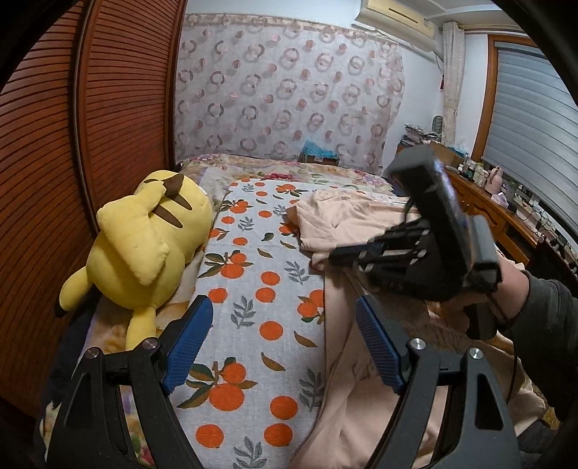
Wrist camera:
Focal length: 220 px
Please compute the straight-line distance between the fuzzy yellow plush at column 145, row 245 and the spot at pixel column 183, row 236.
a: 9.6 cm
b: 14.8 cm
b: 14.8 cm
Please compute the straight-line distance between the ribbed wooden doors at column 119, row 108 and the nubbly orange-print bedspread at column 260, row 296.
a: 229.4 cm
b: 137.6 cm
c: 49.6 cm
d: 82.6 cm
d: 82.6 cm
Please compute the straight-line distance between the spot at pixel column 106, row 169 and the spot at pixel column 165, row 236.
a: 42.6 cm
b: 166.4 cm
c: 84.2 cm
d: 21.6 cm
a: 42.6 cm
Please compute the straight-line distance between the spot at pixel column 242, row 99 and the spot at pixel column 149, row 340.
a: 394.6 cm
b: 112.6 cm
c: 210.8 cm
c: 210.8 cm
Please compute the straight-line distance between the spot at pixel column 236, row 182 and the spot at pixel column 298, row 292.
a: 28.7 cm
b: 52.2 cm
a: 28.7 cm
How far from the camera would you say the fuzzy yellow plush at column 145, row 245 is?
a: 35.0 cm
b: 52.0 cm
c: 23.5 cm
a: 35.0 cm
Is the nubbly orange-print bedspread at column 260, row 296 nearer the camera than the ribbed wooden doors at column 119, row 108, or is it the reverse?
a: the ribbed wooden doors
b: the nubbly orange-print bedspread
b: the nubbly orange-print bedspread
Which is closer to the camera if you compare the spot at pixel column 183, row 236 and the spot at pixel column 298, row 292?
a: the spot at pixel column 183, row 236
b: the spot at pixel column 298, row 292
b: the spot at pixel column 298, row 292
